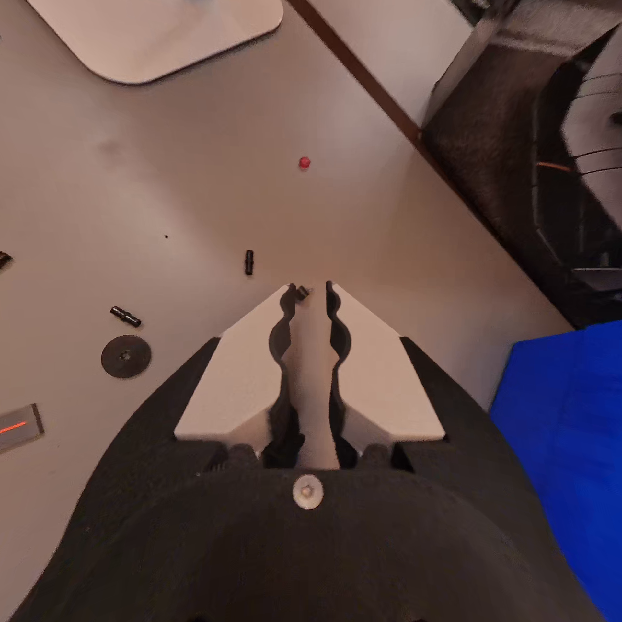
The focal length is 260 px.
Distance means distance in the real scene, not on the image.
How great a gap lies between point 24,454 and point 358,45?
0.381 metres

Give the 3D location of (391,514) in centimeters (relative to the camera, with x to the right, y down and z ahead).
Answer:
(1.4, 3.6, 4.6)

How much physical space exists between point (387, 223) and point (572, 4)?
13.7 centimetres

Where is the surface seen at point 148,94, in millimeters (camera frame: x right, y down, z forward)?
(-114, -152, 183)

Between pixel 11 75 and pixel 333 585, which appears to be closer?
pixel 333 585

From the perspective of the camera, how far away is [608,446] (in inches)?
4.76

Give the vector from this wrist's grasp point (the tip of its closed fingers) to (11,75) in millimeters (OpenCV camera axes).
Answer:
(-188, -132, 11)

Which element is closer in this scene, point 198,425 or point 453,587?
point 453,587

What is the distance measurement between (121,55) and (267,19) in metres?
0.119

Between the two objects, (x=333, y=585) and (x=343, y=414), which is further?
(x=343, y=414)

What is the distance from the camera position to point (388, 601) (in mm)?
38

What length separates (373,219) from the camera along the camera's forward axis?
0.208 metres

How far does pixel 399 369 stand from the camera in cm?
8.1

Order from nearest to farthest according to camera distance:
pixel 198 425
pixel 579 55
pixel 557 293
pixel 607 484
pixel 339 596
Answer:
1. pixel 339 596
2. pixel 198 425
3. pixel 607 484
4. pixel 579 55
5. pixel 557 293

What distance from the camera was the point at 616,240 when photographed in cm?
17.8

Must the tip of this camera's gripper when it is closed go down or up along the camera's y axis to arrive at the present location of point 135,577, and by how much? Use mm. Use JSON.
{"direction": "down", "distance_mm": 55}

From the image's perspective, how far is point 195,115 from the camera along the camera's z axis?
0.617 feet

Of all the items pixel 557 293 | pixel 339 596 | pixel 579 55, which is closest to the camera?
pixel 339 596

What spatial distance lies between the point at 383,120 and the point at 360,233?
11.4 centimetres

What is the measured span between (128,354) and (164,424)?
0.108 m

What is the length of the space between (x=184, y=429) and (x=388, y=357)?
62 millimetres

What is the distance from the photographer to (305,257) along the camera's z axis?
188 mm

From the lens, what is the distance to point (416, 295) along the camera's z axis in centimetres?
20.3

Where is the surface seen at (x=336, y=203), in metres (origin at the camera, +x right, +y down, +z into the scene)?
(0.019, -0.083, 0.202)

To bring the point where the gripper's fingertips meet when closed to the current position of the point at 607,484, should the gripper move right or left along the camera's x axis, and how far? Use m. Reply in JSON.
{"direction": "right", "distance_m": 0.129}

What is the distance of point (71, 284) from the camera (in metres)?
0.150

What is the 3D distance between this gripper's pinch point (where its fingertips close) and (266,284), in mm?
40
